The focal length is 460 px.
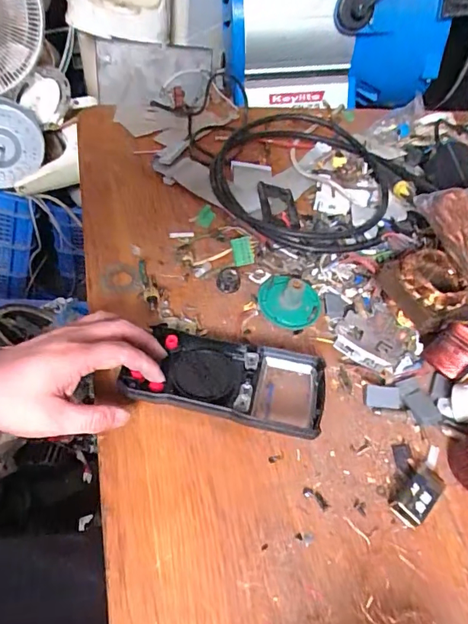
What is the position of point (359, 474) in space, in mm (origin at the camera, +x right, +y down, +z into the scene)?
(110, 142, 402)

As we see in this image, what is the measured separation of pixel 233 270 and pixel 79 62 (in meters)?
0.957

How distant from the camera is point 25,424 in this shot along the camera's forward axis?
333 mm

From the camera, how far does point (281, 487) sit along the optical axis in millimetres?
385

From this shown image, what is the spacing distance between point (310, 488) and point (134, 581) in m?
0.155

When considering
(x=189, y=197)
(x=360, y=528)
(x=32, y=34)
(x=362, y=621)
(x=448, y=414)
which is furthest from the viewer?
(x=32, y=34)

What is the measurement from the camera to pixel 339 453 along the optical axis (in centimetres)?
41.0

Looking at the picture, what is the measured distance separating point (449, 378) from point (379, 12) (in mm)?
739

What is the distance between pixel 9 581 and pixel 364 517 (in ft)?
1.158

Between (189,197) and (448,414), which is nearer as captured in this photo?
(448,414)

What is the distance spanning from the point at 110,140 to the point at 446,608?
63.0cm

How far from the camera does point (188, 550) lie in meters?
0.348

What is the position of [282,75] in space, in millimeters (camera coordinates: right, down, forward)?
(99, -478, 926)

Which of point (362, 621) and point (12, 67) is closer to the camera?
point (362, 621)

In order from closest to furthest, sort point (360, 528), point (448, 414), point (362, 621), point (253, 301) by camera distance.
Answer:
point (362, 621)
point (360, 528)
point (448, 414)
point (253, 301)

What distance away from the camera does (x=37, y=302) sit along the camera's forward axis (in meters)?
0.835

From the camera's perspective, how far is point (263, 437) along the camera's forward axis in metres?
0.408

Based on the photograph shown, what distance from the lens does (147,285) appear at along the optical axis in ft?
1.601

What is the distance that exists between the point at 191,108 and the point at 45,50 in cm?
57.2

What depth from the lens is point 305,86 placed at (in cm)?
95.1

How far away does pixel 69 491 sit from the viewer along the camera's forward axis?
648 mm

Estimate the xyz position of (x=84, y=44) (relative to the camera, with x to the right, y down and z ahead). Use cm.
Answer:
(-34.7, -62.1, 106.3)
